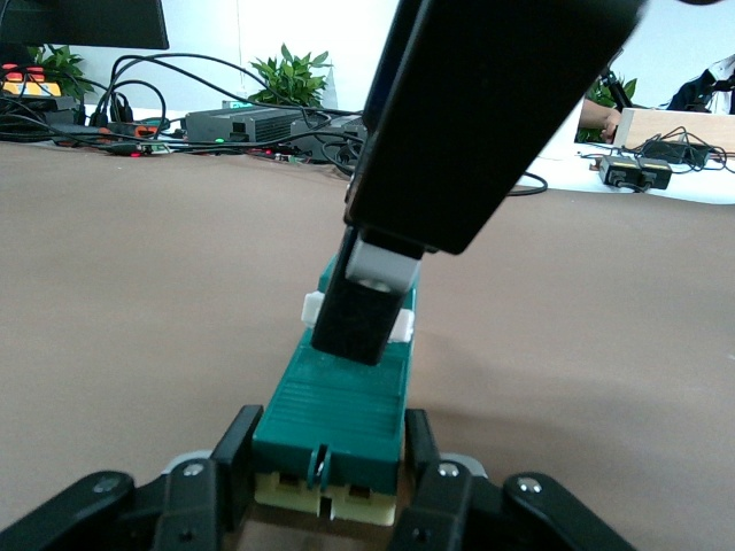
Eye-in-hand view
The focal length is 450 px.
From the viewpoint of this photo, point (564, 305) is 28 cm away.
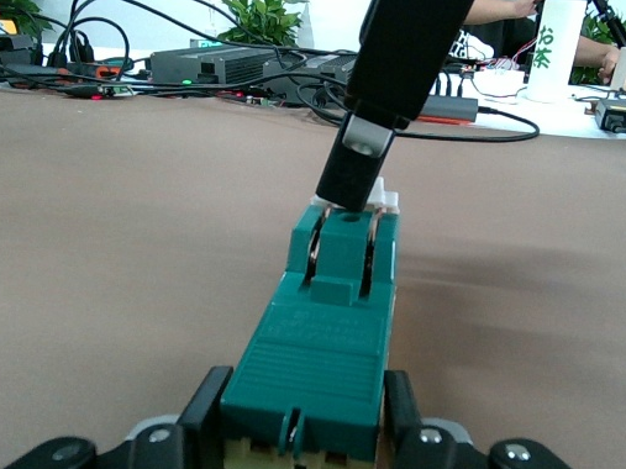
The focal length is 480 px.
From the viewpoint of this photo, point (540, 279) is 25 cm away.
